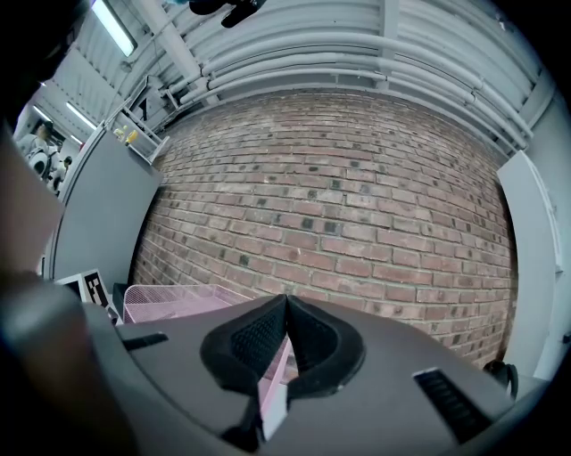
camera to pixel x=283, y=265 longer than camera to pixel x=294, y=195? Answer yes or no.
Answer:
No.
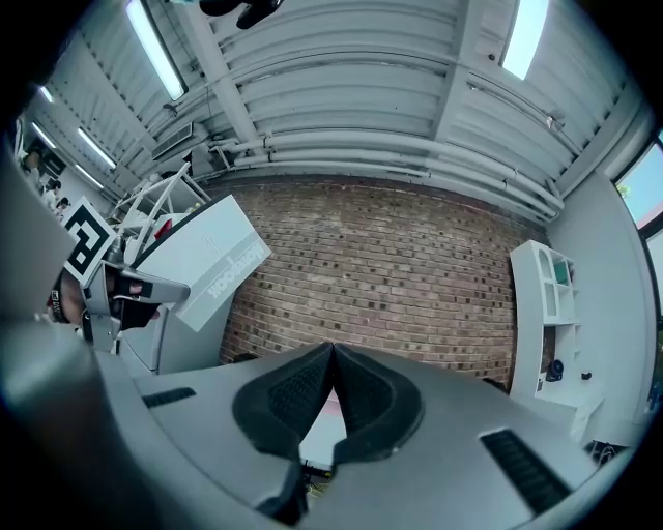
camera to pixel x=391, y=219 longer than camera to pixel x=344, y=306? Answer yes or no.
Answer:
Yes.
